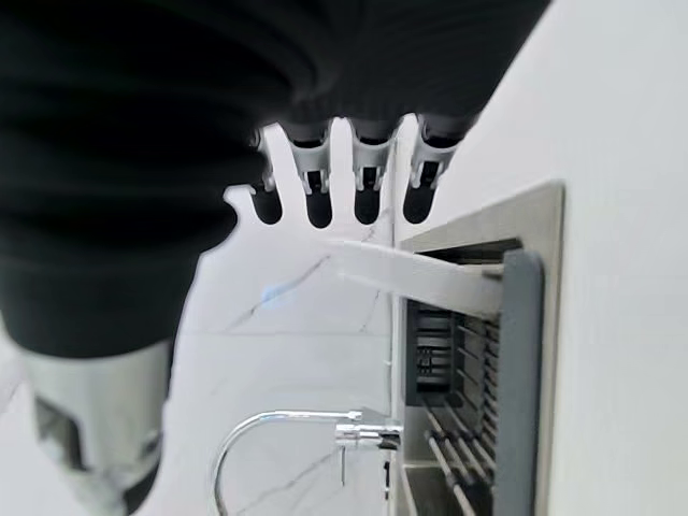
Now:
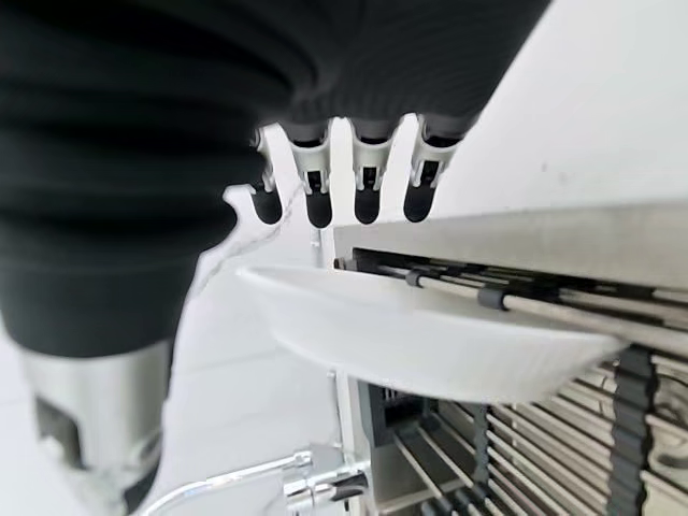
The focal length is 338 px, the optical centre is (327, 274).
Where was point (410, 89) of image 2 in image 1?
on the gripper
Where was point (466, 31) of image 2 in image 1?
on the gripper
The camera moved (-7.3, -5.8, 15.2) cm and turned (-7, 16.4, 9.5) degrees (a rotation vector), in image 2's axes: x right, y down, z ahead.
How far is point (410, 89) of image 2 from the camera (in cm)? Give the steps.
Same point in image 1: it moves with the camera, so can't triangulate
Estimated depth ≈ 7.3 cm
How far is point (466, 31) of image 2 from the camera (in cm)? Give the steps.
Same point in image 1: it moves with the camera, so can't triangulate
Estimated depth ≈ 6.0 cm
